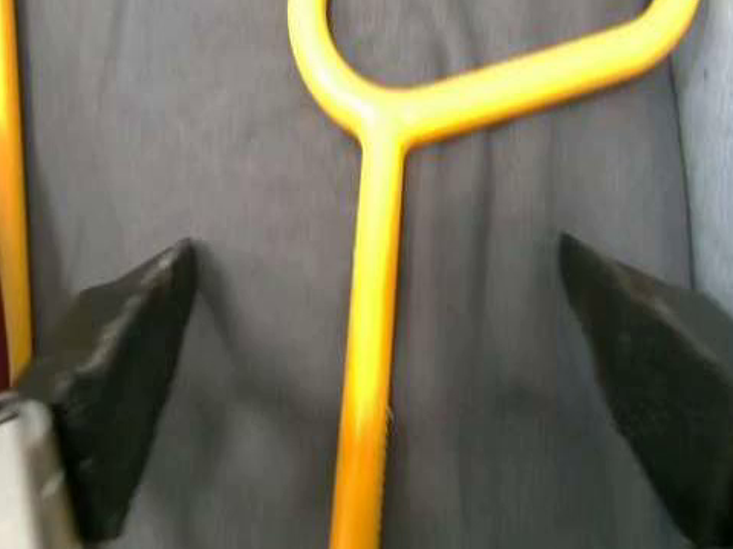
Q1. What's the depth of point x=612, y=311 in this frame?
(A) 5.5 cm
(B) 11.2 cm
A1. B

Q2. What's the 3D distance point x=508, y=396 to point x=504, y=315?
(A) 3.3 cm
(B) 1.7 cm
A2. B

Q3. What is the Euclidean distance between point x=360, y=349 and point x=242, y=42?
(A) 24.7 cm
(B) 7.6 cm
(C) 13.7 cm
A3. B

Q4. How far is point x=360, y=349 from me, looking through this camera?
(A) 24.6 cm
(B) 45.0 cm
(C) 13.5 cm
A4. C

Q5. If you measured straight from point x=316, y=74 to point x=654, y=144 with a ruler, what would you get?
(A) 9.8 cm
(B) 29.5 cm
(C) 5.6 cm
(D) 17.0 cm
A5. A

